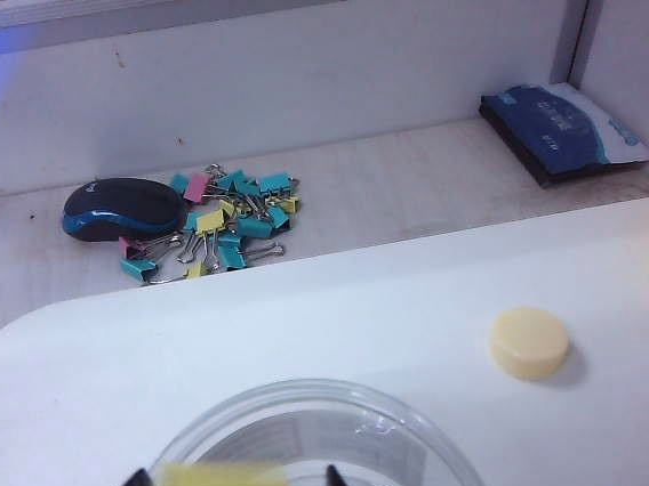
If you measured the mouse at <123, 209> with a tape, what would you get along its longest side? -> 10 cm
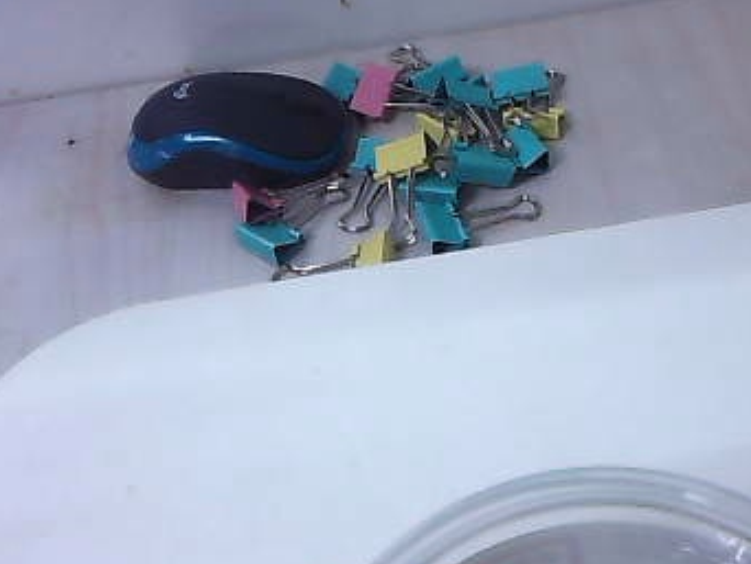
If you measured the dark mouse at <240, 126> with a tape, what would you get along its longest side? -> 10 cm
